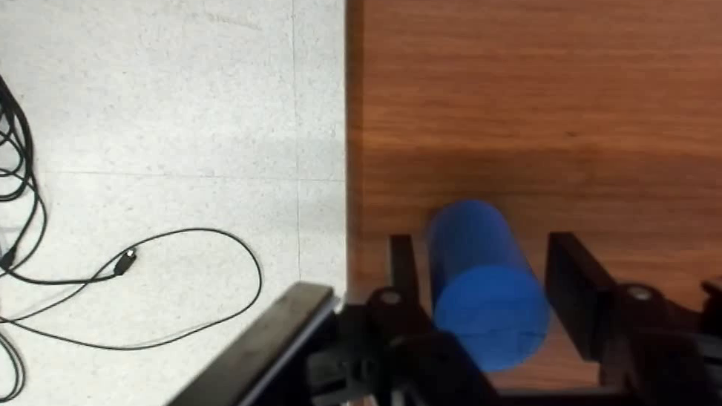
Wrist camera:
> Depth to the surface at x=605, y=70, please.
176 mm
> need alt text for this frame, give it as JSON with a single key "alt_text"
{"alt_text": "A black robot gripper around a blue cylinder on a wooden surface, with black cables on a pale tiled floor to the left."}
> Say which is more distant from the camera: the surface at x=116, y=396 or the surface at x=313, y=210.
The surface at x=116, y=396
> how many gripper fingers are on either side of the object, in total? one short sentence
There are two gripper fingers.
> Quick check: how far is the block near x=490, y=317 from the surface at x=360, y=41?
100 mm
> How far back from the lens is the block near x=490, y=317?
141 mm
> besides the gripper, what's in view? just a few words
blue cylinder, wooden surface, black cables, pale tiled floor
